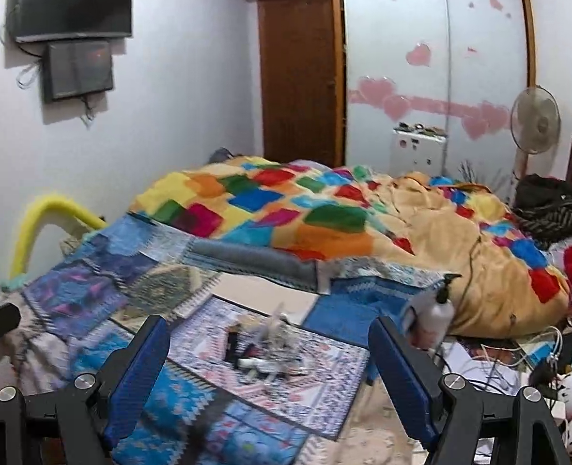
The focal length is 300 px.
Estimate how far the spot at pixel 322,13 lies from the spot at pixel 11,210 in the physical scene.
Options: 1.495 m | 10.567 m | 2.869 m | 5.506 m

2.869 m

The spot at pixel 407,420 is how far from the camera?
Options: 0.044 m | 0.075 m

0.075 m

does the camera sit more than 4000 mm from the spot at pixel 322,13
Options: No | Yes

No

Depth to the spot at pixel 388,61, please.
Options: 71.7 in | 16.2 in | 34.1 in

71.7 in

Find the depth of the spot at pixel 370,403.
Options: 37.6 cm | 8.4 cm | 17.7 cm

37.6 cm

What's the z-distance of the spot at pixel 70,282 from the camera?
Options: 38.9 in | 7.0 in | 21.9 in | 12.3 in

21.9 in

